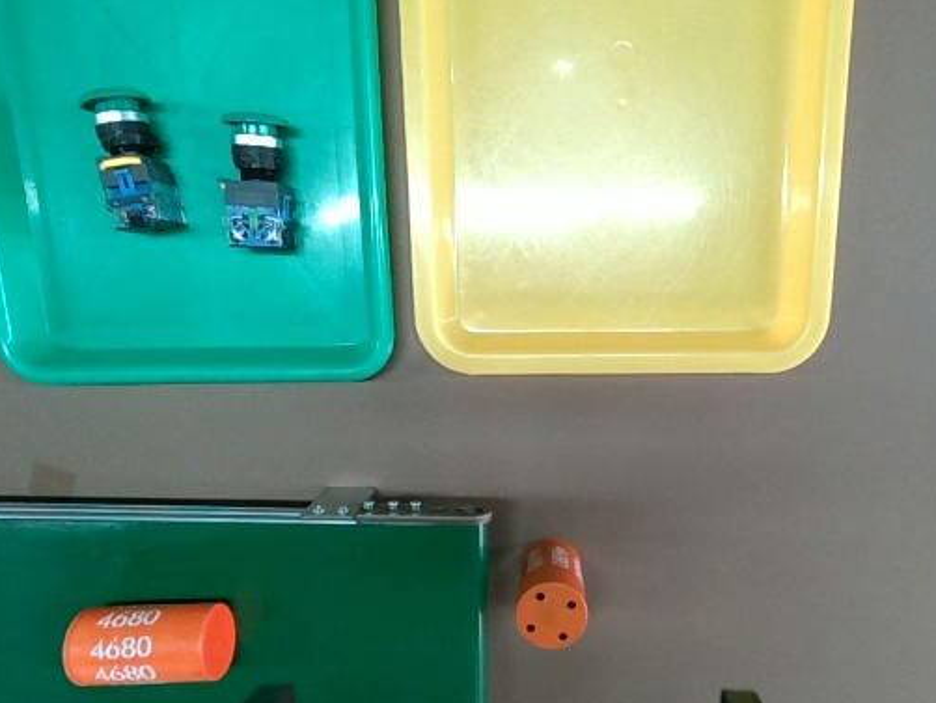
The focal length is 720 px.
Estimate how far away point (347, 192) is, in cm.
46.1
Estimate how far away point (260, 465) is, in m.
0.499
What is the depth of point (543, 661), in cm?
53.6
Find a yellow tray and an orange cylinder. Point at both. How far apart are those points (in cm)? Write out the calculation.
Yellow tray: pixel (625, 157), depth ≈ 46.0 cm
Orange cylinder: pixel (137, 642), depth ≈ 42.2 cm
Difference in the image plane ≈ 41.8 cm
Depth difference = 46.0 - 42.2 = 3.8 cm
Total distance = √(difference in the image plane² + depth difference²) = √(41.8² + 3.8²) = 42.0 cm
